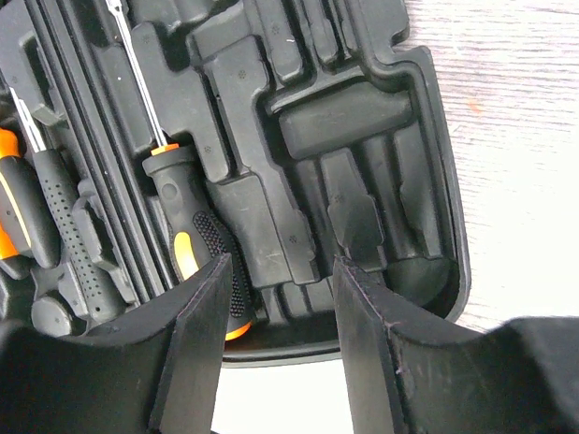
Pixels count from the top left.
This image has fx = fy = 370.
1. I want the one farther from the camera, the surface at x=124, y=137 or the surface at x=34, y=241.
The surface at x=34, y=241
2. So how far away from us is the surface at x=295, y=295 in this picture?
7.2 in
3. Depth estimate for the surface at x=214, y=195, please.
7.0 in
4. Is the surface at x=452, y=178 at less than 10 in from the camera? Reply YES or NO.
YES
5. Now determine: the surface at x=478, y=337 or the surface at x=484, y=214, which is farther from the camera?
The surface at x=484, y=214
